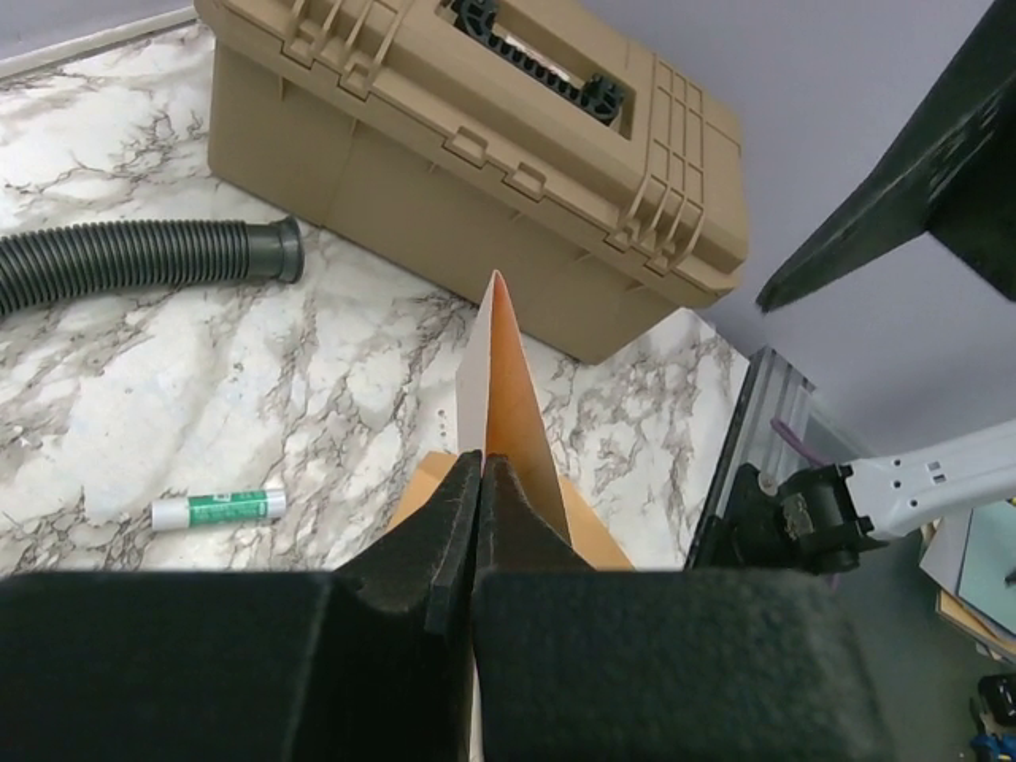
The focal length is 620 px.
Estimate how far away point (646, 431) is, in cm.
66.0
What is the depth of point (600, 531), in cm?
53.8
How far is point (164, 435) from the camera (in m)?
0.42
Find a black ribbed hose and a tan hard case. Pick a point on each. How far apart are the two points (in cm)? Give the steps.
Black ribbed hose: pixel (61, 262), depth ≈ 40.7 cm
Tan hard case: pixel (365, 118), depth ≈ 43.4 cm
Difference in the image plane ≈ 22.3 cm
Depth difference = 43.4 - 40.7 = 2.7 cm
Total distance = √(difference in the image plane² + depth difference²) = √(22.3² + 2.7²) = 22.5 cm
